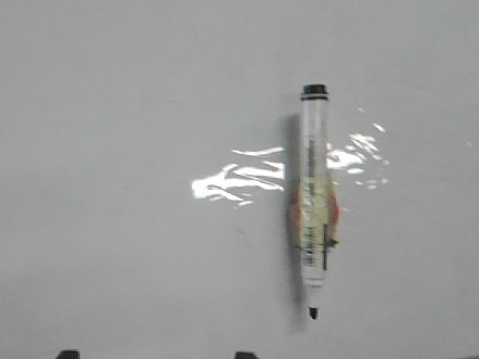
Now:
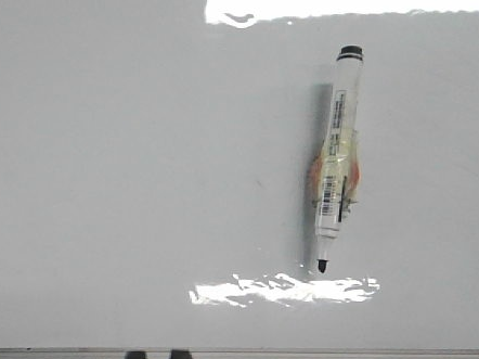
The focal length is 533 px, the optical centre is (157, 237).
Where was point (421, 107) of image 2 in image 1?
[394, 126]
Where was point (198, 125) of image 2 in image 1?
[172, 185]
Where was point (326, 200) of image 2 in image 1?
[309, 251]
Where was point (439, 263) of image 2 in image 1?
[425, 281]
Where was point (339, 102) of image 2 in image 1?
[310, 149]
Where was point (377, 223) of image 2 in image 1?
[362, 253]
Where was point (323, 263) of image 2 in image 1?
[314, 310]
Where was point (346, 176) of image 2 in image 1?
[325, 223]
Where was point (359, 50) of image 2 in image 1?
[322, 88]
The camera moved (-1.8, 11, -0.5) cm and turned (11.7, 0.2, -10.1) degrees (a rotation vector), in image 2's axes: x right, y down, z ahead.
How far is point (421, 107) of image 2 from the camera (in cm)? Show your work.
In image 1: (394, 126)
Lens distortion: small
Corrected for the turn = (394, 126) rotated by (-11.7, -0.2, 10.1) degrees = (395, 278)
Disparity in y = 278 − 107 = 171 px
Pixels from centre = 278 − 237 = 41 px
Depth = (focal length × move down − pixels from centre × move ahead) / disparity = (533 × 11 − 41 × (-0.5)) / 171 = (5863 − (-20.5)) / 171 = 5883.5 / 171 = 34.4 cm
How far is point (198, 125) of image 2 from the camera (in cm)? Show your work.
In image 1: (172, 185)
Lens distortion: small
Corrected for the turn = (172, 185) rotated by (-11.7, -0.2, 10.1) degrees = (169, 297)
Disparity in y = 297 − 125 = 172 px
Pixels from centre = 297 − 237 = 60 px
Depth = (focal length × move down − pixels from centre × move ahead) / disparity = (533 × 11 − 60 × (-0.5)) / 172 = (5863 − (-30)) / 172 = 5893 / 172 = 34.3 cm
